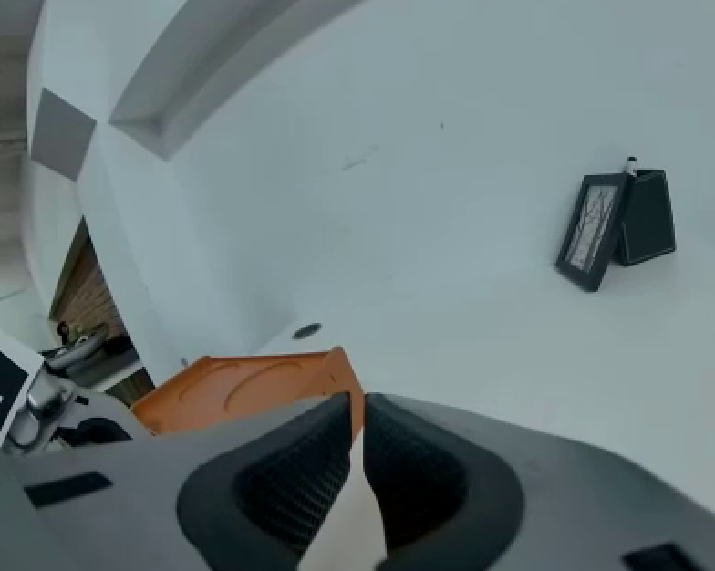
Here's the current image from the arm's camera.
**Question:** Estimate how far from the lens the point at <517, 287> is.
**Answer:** Along the camera's viewing axis, the point at <517, 287> is 0.44 m out.

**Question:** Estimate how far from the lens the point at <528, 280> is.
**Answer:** Along the camera's viewing axis, the point at <528, 280> is 0.44 m out.

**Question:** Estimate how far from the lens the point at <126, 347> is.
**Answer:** Along the camera's viewing axis, the point at <126, 347> is 1.56 m out.

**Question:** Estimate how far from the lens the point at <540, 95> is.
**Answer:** Along the camera's viewing axis, the point at <540, 95> is 0.36 m out.

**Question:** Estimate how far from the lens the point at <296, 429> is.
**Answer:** Along the camera's viewing axis, the point at <296, 429> is 0.08 m out.

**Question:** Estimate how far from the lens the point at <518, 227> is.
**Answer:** Along the camera's viewing axis, the point at <518, 227> is 0.46 m out.

